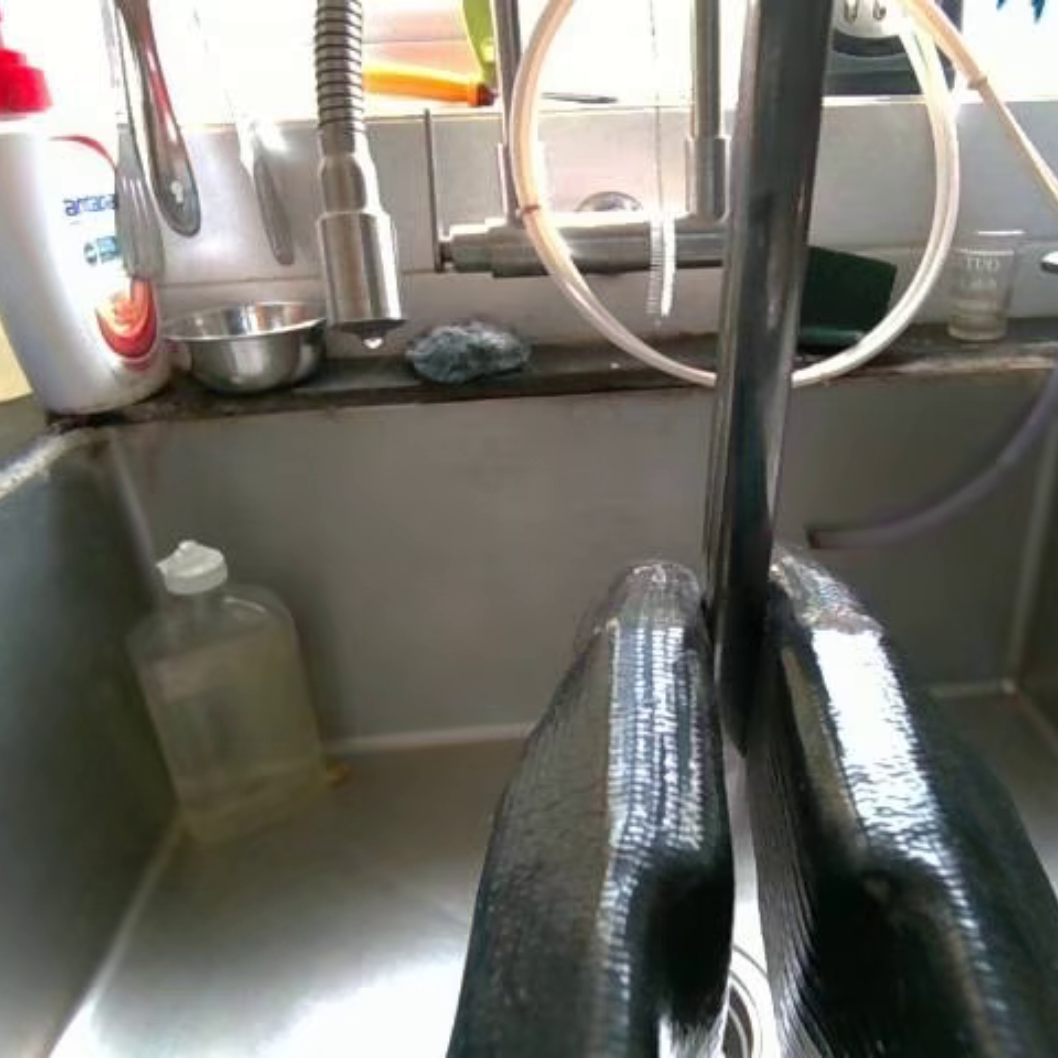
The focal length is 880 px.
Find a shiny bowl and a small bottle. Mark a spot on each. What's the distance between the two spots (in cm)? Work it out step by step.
Shiny bowl: pixel (258, 347), depth ~ 45.2 cm
Small bottle: pixel (214, 655), depth ~ 44.9 cm
Gap across the image ~ 16.1 cm
Depth gap = 45.2 - 44.9 = 0.3 cm
Distance = sqrt(gap across the image**2 + depth gap**2) = sqrt(16.1**2 + 0.3**2) = 16.1 cm
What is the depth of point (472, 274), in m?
0.478
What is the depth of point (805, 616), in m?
0.077
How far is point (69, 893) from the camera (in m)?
0.390
